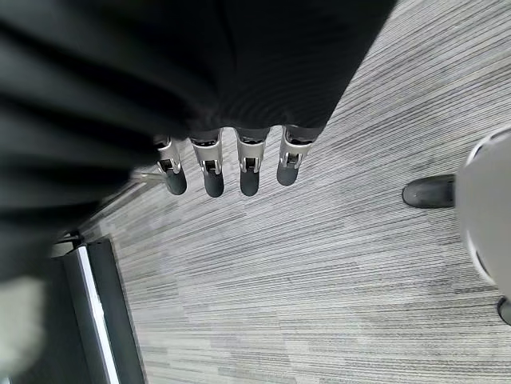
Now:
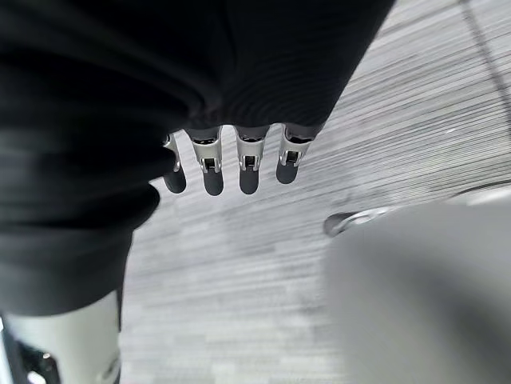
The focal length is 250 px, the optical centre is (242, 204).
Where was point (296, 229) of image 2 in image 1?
[368, 200]
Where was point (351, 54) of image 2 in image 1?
on the gripper
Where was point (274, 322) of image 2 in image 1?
[348, 300]
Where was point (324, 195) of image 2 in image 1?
[400, 160]
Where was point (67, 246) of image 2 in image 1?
on the gripper
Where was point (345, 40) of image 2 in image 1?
on the gripper
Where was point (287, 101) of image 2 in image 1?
on the gripper
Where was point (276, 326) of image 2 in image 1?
[351, 304]
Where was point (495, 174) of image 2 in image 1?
out of view
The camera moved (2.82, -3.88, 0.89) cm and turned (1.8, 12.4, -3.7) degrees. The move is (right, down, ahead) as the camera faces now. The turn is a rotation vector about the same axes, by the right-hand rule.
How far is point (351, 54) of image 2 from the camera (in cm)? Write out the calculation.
In image 1: it moves with the camera, so can't triangulate
Depth by eye ≈ 6.8 cm
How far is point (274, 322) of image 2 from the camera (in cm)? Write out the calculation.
In image 1: (348, 300)
Lens distortion: small
Corrected for the turn = (348, 300) rotated by (-1.8, -12.4, 3.7) degrees = (283, 308)
Shift in y = 308 - 322 = -14 px
Pixels from centre = 308 - 204 = 104 px
Depth = (focal length * move down - pixels from centre * move ahead) / shift = (250 * (-3.88) - 104 * 0.89) / (-14) = (-970 - 92.56) / (-14) = -1062.56 / (-14) = 75.9 cm
